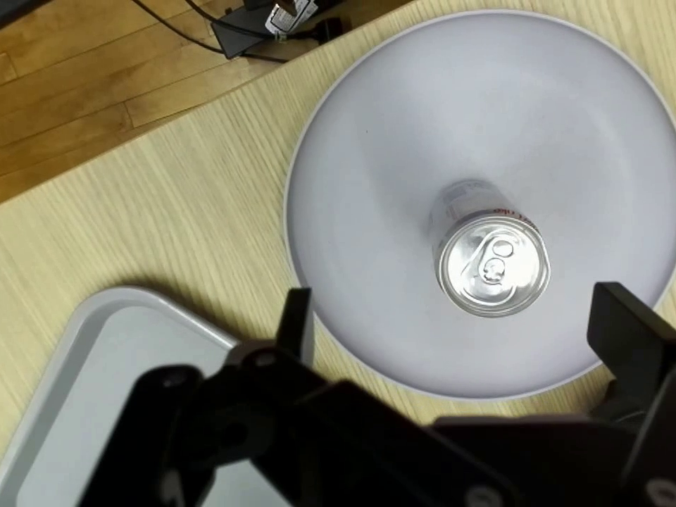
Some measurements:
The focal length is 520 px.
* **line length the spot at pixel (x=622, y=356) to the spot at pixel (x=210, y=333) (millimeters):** 295
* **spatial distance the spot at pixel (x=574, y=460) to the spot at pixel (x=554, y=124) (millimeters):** 288
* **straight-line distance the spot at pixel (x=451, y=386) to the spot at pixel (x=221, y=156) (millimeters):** 237
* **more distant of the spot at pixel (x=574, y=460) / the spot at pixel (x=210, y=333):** spot at pixel (x=210, y=333)
